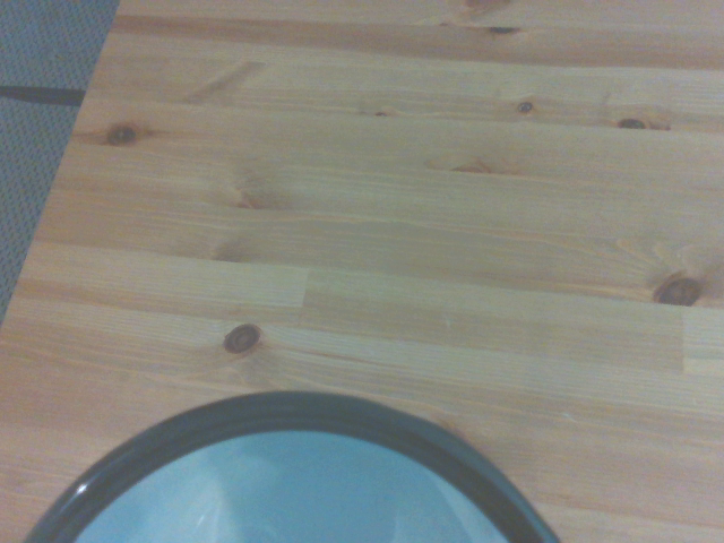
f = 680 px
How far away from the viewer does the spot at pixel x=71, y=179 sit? Around 561 millimetres
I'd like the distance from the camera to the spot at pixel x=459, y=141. Around 530 millimetres
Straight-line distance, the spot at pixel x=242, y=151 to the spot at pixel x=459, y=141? Around 173 millimetres
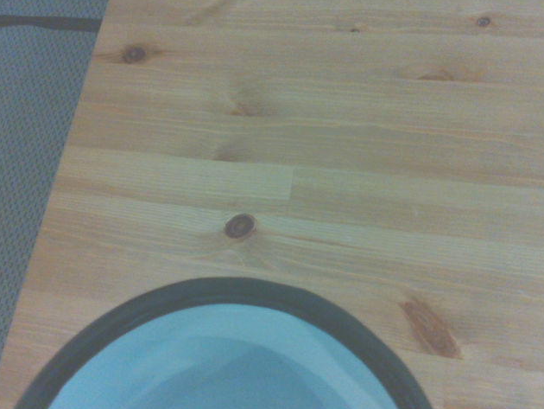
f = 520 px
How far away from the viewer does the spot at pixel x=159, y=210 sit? Around 464 millimetres
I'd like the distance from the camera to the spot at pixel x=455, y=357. Around 386 millimetres
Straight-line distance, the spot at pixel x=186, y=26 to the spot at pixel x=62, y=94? Around 971 millimetres
